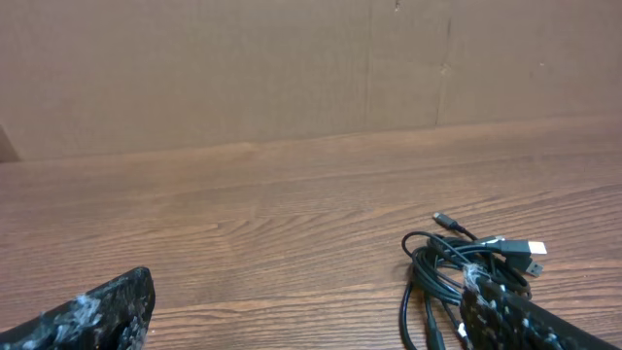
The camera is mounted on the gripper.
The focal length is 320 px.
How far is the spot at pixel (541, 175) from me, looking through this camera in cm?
45.8 cm.
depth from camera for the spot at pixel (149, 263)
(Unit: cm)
34.4 cm.
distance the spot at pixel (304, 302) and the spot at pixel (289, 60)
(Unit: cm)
42.0 cm.
